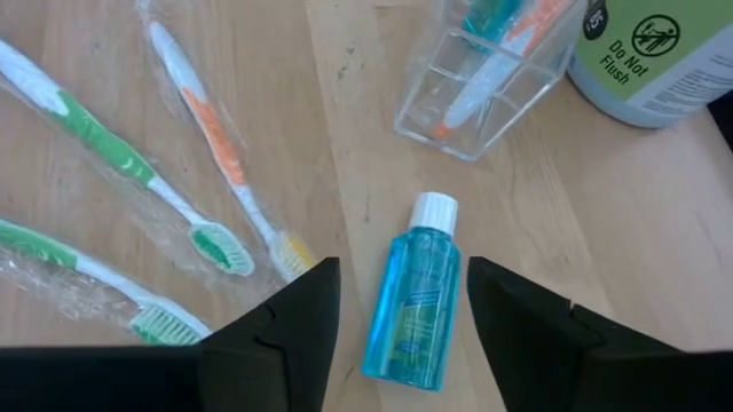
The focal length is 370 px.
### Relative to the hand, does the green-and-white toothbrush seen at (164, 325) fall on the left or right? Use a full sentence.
Horizontally, the green-and-white toothbrush seen at (164, 325) is offset from the gripper to the left.

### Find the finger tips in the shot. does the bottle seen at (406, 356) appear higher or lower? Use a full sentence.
In the shot, the bottle seen at (406, 356) appears lower than the finger tips.

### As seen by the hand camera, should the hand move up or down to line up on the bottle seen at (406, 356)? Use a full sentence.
As shown by the wrist cam, the gripper reaches the bottle seen at (406, 356) in aim by moving down.

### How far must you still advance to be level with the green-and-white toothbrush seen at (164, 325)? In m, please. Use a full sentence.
The approach-axis offset between the TCP and the green-and-white toothbrush seen at (164, 325) is 0.026 m.

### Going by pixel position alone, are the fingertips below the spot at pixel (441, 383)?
No.

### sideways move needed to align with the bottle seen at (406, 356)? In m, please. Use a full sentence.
The left/right gap between the gripper fingers and the bottle seen at (406, 356) measures 0.005 m right.

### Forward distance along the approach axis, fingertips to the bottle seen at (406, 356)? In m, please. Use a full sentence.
The approach-axis offset between the TCP and the bottle seen at (406, 356) is 0.026 m.

